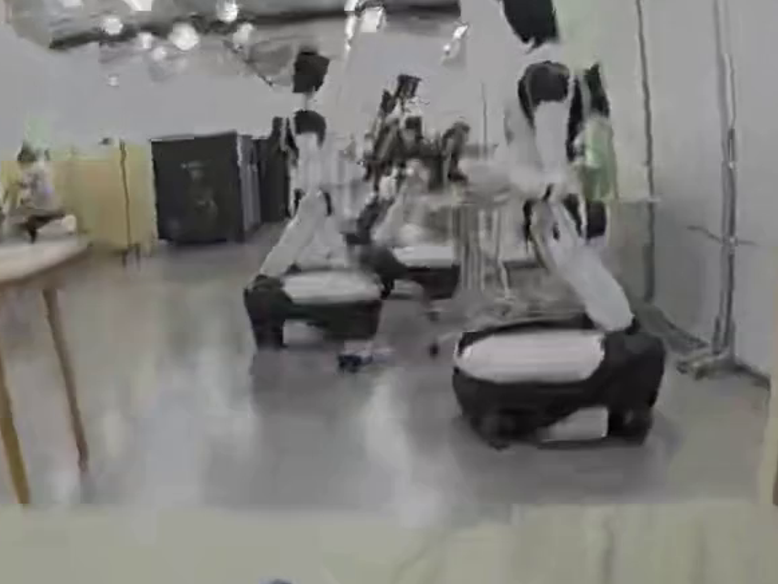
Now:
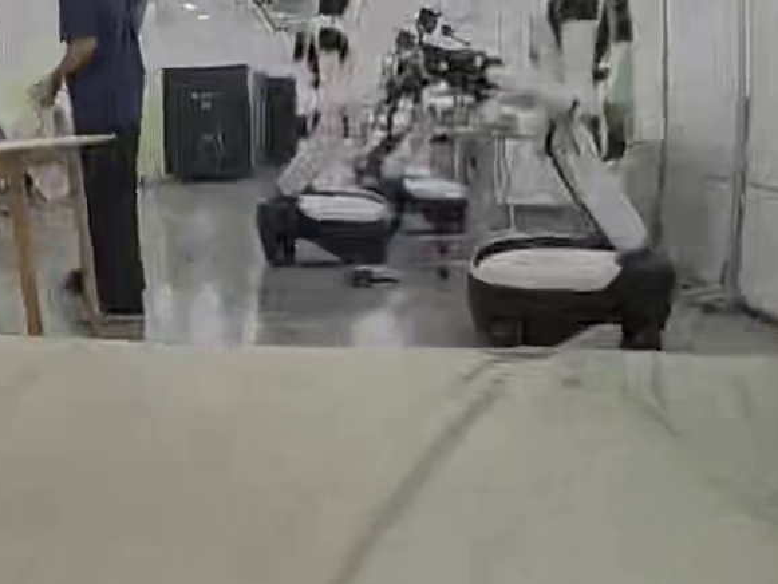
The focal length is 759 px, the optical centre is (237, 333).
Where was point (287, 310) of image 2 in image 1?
[278, 395]
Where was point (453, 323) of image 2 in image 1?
[443, 409]
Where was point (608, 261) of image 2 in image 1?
[593, 345]
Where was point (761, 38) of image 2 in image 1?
[740, 91]
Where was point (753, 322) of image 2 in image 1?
[746, 383]
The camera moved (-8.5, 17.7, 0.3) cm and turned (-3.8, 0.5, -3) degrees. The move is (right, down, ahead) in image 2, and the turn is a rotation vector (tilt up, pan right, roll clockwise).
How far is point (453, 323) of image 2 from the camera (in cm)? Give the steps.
Match in image 1: (443, 409)
Lens distortion: small
Corrected for the turn = (443, 409) rotated by (3.8, -0.5, 3) degrees = (432, 369)
Disparity in y = 369 − 323 = 46 px
Pixels from centre = 369 − 333 = 36 px
Depth = (focal length × move down − pixels from centre × move ahead) / disparity = (759 × 17.7 − 36 × 0.3) / 46 = (13434.3 − 10.8) / 46 = 13423.5 / 46 = 291.8 cm
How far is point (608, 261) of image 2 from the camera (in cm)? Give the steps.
Match in image 1: (593, 345)
Lens distortion: too large to triangulate
Estimated depth ≈ 229.0 cm
